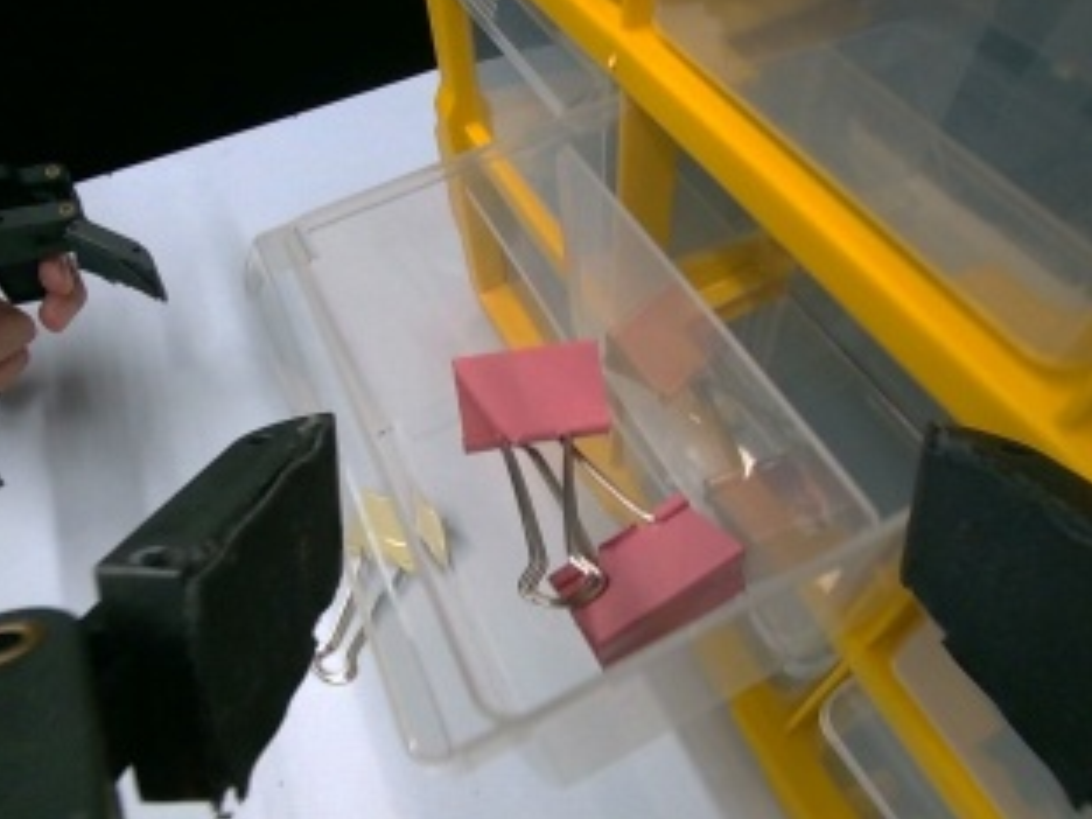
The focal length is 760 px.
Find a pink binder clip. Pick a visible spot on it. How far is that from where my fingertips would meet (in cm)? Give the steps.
Where the fingertips would meet: at (607, 447), depth ≈ 11.2 cm
Pink binder clip: at (670, 561), depth ≈ 18.4 cm
Forward = object depth − fingertip depth = 18.4 − 11.2 = 7.2 cm
Right of the fingertips ≈ 2.1 cm
Down from the fingertips ≈ 3.2 cm
Total distance = √(forward² + right² + down²) = √(7.2² + 2.1² + 3.2²) = 8.2 cm
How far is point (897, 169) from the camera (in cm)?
12.2
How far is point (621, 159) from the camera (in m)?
0.198
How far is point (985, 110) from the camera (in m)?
0.104
